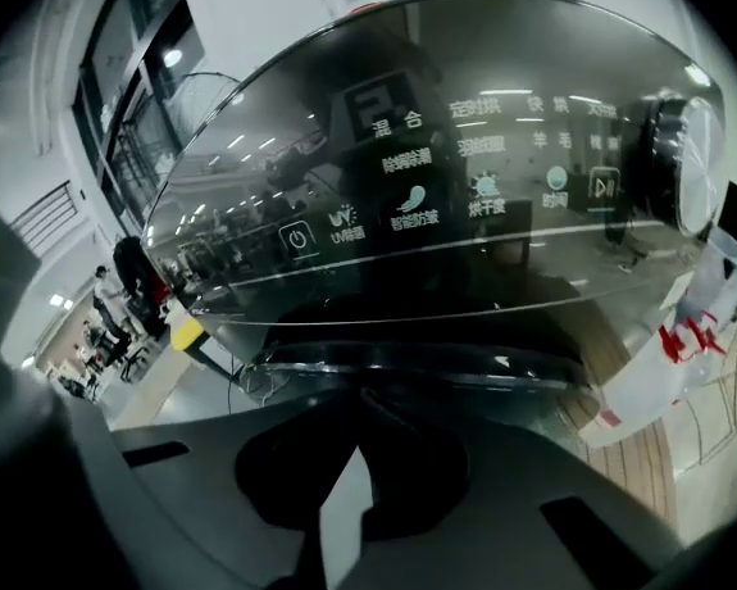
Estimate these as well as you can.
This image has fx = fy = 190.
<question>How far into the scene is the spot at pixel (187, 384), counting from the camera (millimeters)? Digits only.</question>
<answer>1126</answer>
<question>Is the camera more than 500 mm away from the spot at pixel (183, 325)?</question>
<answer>yes</answer>
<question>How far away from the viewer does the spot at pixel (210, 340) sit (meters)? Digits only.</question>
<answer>0.651</answer>
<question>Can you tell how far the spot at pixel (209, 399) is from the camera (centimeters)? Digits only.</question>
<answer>95.5</answer>
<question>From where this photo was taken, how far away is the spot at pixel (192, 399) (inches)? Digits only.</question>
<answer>38.8</answer>
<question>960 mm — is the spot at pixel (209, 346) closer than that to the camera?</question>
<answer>yes</answer>
